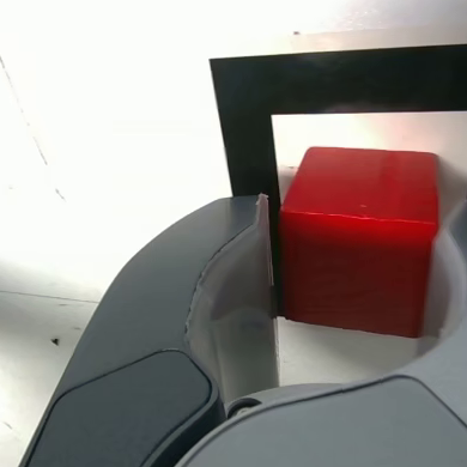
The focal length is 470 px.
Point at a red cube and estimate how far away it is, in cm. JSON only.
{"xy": [359, 210], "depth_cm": 11.7}
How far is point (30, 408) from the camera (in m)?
0.315
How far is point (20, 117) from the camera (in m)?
0.177
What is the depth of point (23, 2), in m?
0.150
